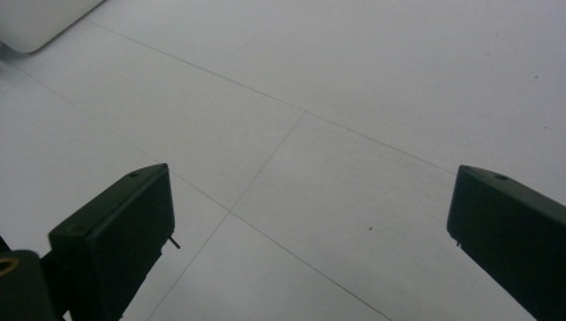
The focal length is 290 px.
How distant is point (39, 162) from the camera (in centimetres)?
25.2

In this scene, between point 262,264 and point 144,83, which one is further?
point 144,83

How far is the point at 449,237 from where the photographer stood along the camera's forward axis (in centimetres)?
16.3

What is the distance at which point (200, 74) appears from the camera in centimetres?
26.9

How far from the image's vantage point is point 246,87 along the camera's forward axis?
250 mm

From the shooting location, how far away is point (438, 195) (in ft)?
0.577

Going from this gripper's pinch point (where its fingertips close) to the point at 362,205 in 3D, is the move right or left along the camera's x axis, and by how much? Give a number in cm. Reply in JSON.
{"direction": "right", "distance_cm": 4.1}

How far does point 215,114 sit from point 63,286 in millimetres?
193

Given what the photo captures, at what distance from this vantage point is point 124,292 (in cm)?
7.0

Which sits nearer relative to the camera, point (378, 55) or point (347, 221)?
point (347, 221)

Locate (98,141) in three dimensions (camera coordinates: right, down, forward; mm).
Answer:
(-160, -17, 251)

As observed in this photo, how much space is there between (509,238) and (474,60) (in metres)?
0.200

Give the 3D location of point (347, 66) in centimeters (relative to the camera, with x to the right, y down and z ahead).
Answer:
(5.4, -7.8, 24.1)

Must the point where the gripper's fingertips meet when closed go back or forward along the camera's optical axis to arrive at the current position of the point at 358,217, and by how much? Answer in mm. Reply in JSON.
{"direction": "forward", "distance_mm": 66}

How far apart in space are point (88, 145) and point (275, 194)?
177 millimetres

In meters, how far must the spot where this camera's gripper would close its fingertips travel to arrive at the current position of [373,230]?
0.084

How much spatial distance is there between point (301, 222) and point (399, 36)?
18.1 centimetres

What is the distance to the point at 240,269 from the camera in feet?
0.580

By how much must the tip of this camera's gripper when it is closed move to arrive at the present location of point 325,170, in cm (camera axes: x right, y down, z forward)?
(2.0, 0.0, 8.6)

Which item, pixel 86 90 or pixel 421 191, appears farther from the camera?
pixel 86 90

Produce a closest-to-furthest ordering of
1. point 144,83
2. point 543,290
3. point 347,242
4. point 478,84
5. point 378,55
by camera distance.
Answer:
point 543,290
point 347,242
point 478,84
point 378,55
point 144,83

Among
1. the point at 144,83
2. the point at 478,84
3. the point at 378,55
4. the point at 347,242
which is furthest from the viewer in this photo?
the point at 144,83

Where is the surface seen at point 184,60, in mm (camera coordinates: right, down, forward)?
(-95, -97, 283)

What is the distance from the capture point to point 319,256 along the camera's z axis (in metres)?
0.172

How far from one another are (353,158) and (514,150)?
9.9cm

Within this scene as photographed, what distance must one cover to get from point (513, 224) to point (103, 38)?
15.67 inches

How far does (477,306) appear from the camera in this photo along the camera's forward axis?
146 millimetres
